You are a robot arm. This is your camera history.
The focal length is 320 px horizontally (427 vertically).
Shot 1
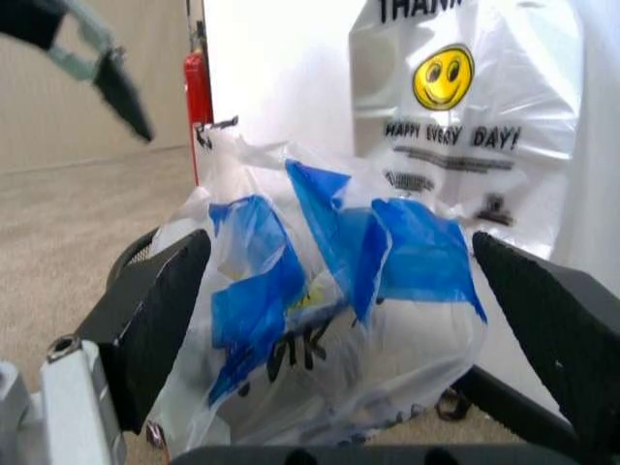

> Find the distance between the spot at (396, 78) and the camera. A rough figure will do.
approximately 49 centimeters
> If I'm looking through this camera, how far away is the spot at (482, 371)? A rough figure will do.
approximately 48 centimeters
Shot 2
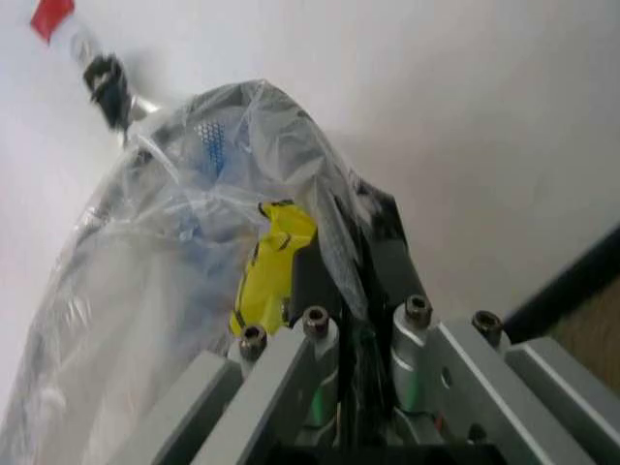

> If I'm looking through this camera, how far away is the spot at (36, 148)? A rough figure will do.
approximately 43 centimeters
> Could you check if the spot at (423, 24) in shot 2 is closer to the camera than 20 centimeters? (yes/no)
no
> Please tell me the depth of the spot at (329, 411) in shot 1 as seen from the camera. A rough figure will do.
approximately 21 centimeters
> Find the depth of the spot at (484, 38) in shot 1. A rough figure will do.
approximately 35 centimeters
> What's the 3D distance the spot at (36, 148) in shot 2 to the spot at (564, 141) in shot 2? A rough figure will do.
approximately 69 centimeters
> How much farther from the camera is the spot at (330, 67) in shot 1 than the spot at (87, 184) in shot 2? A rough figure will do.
17 centimeters
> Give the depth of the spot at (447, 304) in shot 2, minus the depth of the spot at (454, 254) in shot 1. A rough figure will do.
25 centimeters
